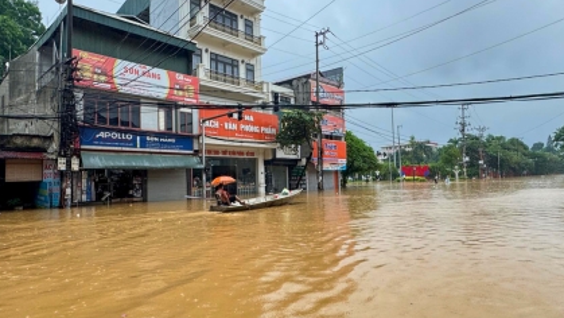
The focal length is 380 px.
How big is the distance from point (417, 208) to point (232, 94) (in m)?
16.5

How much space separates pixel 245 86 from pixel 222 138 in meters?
5.15

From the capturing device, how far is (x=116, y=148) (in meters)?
20.5

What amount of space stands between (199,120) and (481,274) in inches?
812

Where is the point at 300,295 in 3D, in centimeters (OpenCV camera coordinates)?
(24, 169, 466)

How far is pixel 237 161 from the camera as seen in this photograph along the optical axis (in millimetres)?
28952

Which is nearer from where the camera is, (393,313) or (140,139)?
(393,313)

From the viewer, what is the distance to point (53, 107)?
760 inches

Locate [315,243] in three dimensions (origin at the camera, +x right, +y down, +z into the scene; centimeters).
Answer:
(75, 185, 828)

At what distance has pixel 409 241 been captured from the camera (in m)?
8.15

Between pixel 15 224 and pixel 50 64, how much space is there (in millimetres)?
12027

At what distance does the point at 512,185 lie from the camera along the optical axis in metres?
38.1

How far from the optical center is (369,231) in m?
9.92

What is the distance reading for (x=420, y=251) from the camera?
712cm

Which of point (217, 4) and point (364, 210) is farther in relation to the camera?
point (217, 4)

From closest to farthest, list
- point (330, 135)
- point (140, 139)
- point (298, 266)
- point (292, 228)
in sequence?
point (298, 266)
point (292, 228)
point (140, 139)
point (330, 135)

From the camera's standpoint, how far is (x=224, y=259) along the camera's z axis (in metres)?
6.90

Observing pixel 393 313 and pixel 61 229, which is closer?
pixel 393 313

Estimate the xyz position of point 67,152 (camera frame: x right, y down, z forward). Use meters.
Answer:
(-9.70, -0.25, 17.77)

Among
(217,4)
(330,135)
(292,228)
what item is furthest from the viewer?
(330,135)

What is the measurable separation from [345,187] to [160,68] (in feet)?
81.0

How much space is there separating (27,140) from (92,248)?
13.6 metres

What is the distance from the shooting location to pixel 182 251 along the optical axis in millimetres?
7710
